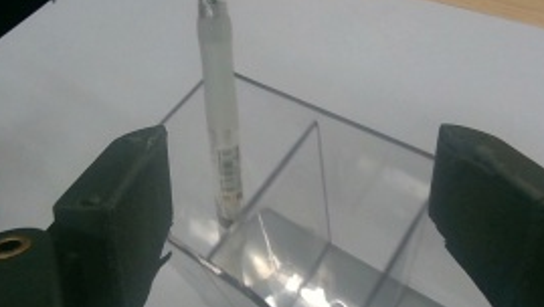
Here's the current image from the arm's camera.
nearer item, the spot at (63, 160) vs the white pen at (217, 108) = The white pen at (217, 108).
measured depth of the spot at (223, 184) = 166 mm.
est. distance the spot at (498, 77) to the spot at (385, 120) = 76 mm.
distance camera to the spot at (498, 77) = 270 mm.
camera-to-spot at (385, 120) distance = 264 mm.
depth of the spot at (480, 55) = 283 mm.
